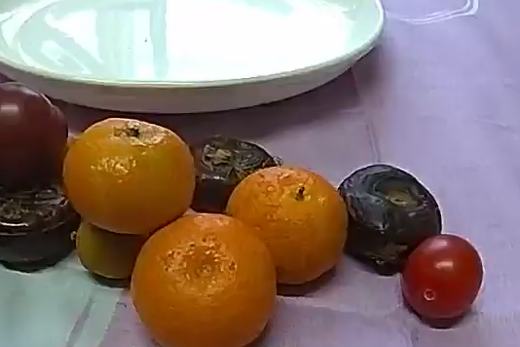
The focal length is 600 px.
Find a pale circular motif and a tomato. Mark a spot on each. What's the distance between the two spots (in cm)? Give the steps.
Pale circular motif: at (27, 335), depth ≈ 20.1 cm
Tomato: at (443, 274), depth ≈ 19.3 cm
Difference across the image ≈ 14.4 cm
Depth difference = 20.1 − 19.3 = 0.8 cm
Total distance = √(difference across the image² + depth difference²) = √(14.4² + 0.8²) = 14.4 cm
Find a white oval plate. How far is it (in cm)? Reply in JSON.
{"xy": [157, 23], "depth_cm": 36.5}
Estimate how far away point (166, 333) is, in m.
0.180
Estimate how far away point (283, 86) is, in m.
0.270
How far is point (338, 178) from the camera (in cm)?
26.2
